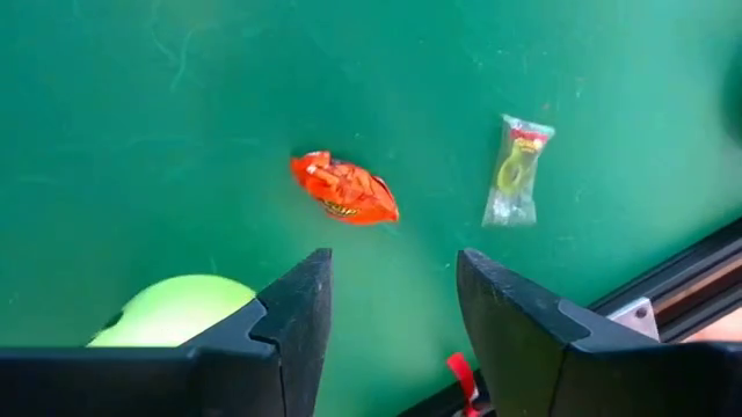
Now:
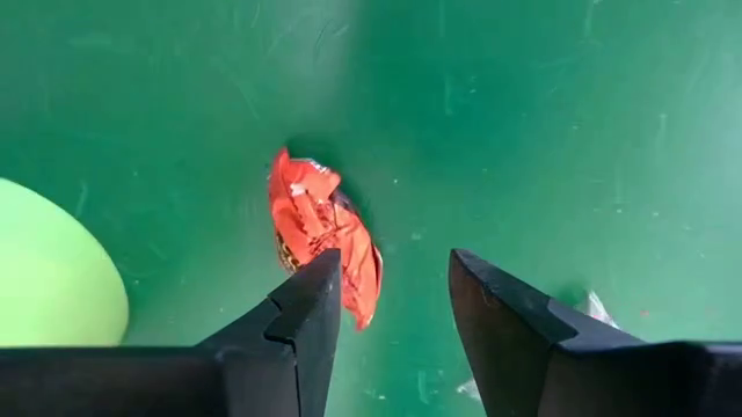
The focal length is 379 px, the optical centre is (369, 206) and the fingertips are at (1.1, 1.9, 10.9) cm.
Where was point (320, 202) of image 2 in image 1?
[326, 167]
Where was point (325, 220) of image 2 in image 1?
[335, 175]
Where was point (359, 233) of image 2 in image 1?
[358, 172]
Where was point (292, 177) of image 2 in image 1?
[305, 165]
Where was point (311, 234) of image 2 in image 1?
[333, 185]
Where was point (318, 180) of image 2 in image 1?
[318, 159]
